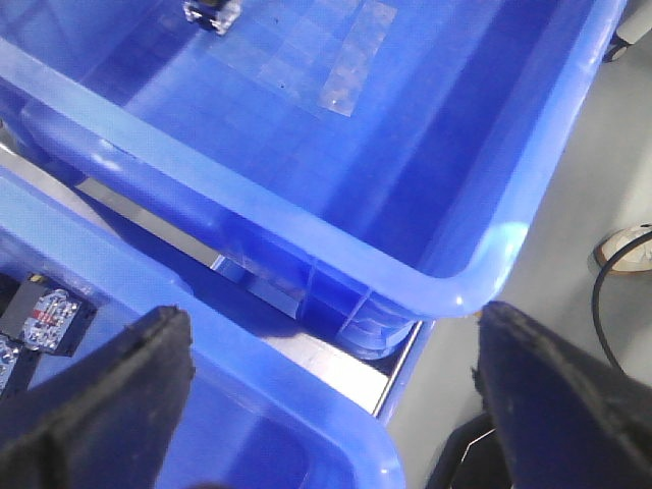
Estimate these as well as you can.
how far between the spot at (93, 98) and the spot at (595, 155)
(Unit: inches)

approx. 55.5 in

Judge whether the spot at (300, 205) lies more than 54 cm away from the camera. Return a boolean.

false

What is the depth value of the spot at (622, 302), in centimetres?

approx. 119.0 cm

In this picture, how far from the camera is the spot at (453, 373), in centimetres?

approx. 113.0 cm

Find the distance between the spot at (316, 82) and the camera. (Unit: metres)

approx. 0.434 m

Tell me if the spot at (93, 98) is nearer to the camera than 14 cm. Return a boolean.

false

